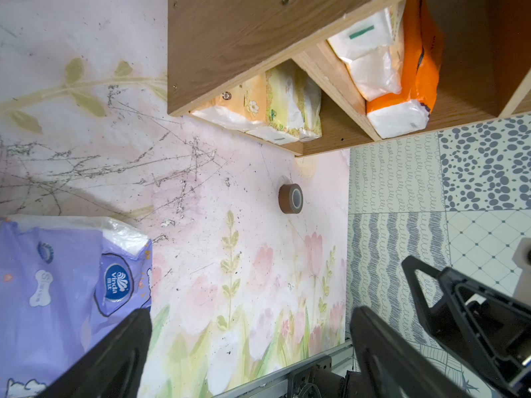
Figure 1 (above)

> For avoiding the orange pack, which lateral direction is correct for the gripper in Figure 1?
Left
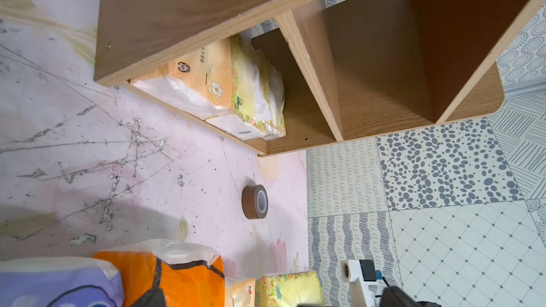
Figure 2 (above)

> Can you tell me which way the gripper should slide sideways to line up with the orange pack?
Left
